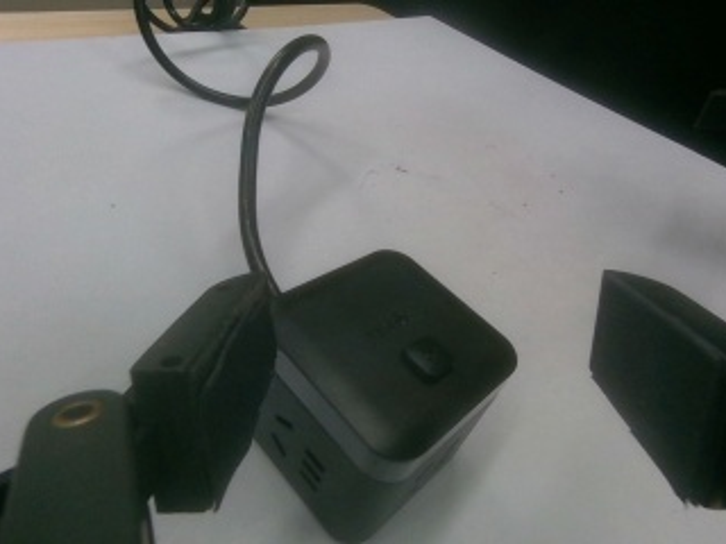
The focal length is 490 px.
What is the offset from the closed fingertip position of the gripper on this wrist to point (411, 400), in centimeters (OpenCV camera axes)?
(-0.3, 2.6, 1.1)

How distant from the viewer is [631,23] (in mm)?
575

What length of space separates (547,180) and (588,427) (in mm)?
213

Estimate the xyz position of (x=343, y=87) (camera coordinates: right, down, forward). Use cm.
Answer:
(-1.5, -14.9, 39.5)

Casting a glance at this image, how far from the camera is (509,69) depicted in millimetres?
541

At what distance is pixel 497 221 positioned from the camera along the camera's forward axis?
304 mm

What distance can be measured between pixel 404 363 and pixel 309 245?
0.126 meters

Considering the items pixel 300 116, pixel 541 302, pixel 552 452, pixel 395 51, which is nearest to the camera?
pixel 552 452

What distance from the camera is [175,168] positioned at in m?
0.266

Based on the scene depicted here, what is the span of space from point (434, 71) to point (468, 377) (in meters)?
0.409

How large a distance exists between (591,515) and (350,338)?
0.119 metres

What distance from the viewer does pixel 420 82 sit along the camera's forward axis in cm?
44.4

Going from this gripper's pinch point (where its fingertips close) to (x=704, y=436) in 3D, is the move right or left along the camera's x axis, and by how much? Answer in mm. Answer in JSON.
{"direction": "right", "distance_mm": 32}

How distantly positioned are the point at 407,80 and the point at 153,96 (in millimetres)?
222

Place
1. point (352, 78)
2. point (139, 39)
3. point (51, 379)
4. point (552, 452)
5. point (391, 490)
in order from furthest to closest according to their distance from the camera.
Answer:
point (352, 78)
point (139, 39)
point (552, 452)
point (51, 379)
point (391, 490)

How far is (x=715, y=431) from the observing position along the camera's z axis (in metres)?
0.065

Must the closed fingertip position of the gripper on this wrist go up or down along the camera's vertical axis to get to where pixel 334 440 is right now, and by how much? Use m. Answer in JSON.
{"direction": "down", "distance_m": 0.036}

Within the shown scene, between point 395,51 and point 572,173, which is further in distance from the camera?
point 395,51

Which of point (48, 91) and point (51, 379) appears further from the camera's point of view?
point (48, 91)

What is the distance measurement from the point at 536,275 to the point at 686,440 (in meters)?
0.211

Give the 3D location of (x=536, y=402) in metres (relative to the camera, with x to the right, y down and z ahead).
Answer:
(0.075, 0.056, 0.207)

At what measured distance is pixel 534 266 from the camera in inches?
10.97

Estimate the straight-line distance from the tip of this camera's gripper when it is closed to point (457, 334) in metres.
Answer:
0.037

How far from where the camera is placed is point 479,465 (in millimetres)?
179

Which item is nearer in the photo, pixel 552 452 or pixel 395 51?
pixel 552 452

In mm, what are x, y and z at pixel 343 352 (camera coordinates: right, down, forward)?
(-5, 21, 130)

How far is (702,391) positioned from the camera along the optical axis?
0.067 m
